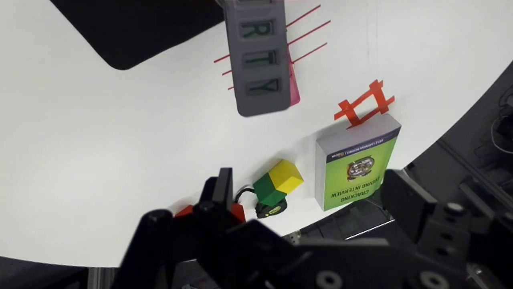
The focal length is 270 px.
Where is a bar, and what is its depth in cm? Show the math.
Location: (260, 72)
Edge pixels: (230, 59), (288, 53)
Apparent size = √((288 - 230)² + (59 - 53)²) = 58 px
Real size ≈ 5.0 cm
Distance from the camera = focal length × real size / apparent size = 270 × 5.0 / 58 = 23.3 cm
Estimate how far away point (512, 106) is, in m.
2.60
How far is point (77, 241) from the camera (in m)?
0.58
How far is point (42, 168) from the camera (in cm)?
42.5
